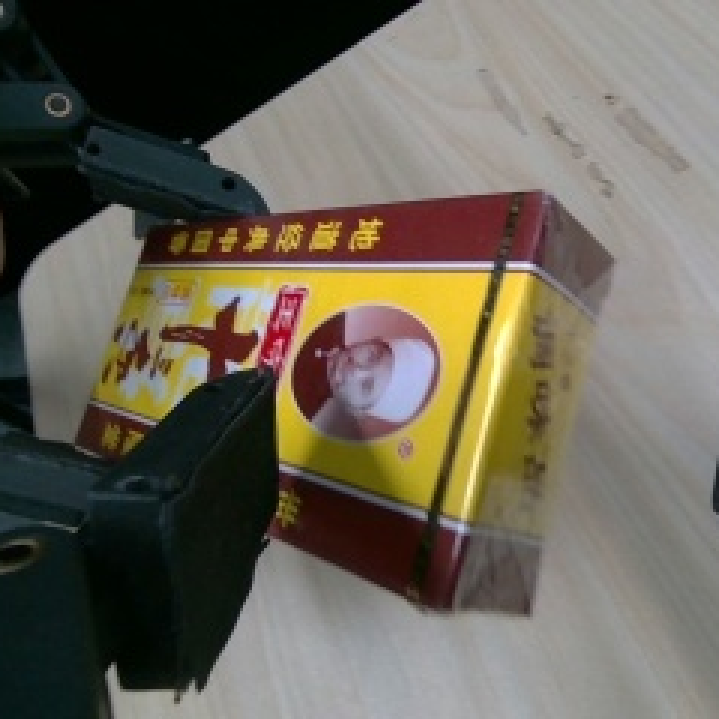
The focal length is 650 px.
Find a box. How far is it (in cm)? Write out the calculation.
Pixel: (408, 307)
Edge pixels: (299, 546), (381, 205)
Size in pixels = sqrt((381 - 299)**2 + (546 - 205)**2) = 351 px
True size ~ 5.8 cm
Distance = focal length * true size / size in pixels = 650 * 5.8 / 351 = 10.7 cm
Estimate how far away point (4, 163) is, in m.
0.140
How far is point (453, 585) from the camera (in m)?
0.086
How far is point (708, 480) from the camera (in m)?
0.194
